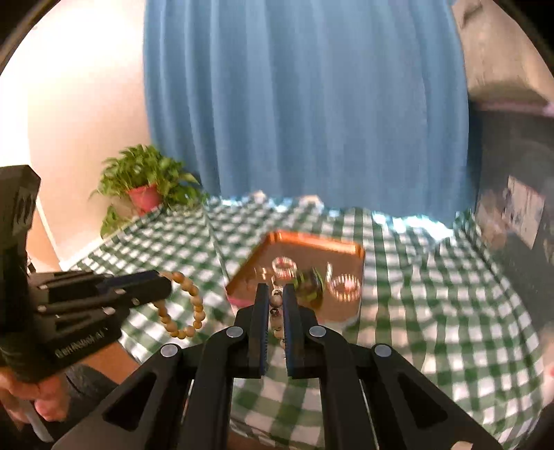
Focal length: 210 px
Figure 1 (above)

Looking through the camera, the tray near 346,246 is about 49 centimeters away.
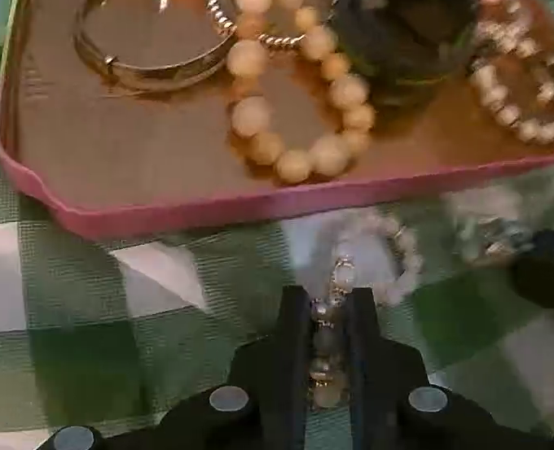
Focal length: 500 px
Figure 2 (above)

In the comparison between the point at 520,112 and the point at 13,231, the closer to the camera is the point at 13,231.
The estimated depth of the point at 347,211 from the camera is 15 centimeters.
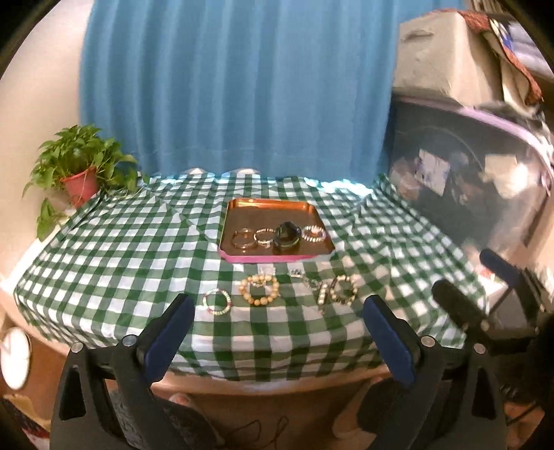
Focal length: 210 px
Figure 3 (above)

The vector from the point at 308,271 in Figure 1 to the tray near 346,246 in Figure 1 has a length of 15 centimeters.
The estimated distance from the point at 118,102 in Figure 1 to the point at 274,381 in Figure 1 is 109 centimeters.
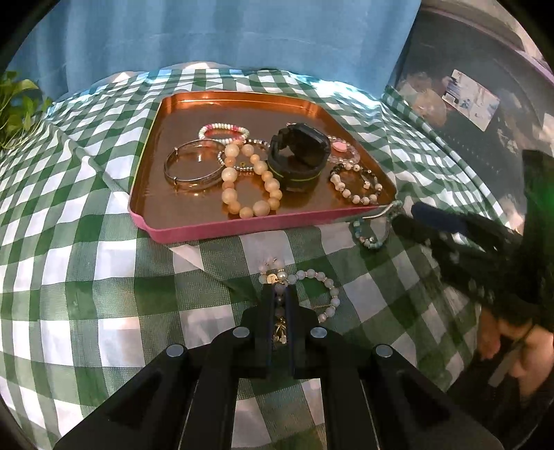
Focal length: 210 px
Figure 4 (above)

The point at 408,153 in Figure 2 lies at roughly 17 centimeters from the camera.
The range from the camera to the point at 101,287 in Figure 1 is 10 centimeters.
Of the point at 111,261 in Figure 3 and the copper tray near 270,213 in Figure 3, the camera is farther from the copper tray near 270,213 in Figure 3.
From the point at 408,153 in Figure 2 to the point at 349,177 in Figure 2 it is 3 centimeters.
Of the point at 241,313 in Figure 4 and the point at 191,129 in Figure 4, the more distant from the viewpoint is the point at 191,129 in Figure 4.
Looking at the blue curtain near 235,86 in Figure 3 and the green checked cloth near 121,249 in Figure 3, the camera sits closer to the green checked cloth.
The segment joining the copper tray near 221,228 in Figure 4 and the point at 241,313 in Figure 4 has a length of 5 centimeters.
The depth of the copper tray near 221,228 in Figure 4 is 13 centimeters.
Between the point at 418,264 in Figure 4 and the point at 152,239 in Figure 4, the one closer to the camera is the point at 152,239 in Figure 4.
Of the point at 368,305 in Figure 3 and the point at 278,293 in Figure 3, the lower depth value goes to the point at 368,305 in Figure 3.
